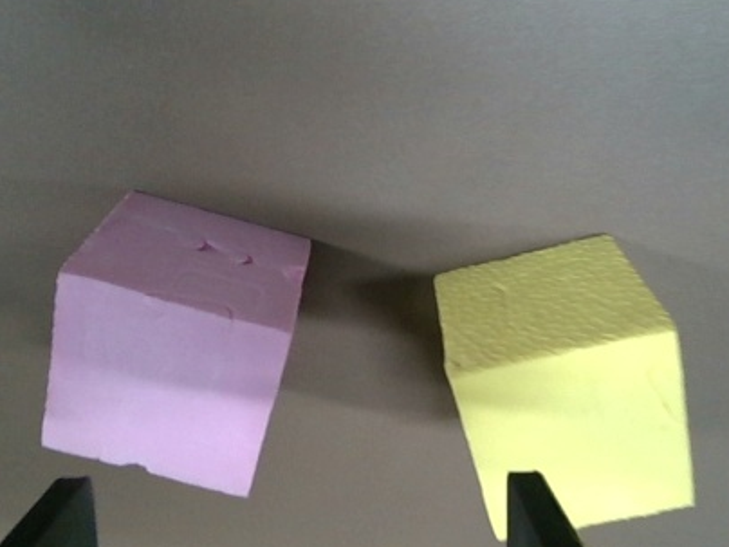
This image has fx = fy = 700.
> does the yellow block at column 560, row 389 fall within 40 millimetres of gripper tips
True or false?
False
